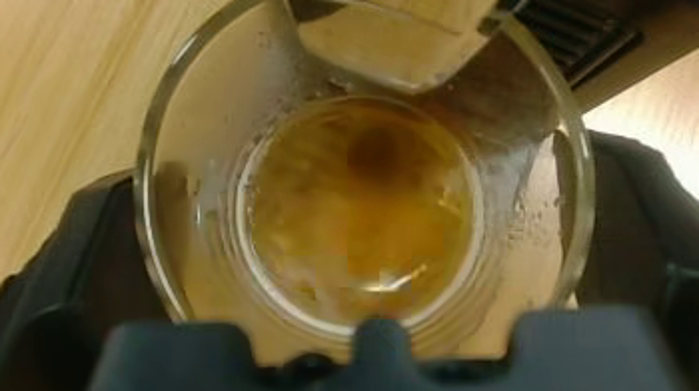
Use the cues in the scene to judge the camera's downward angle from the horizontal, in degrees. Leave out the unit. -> 83
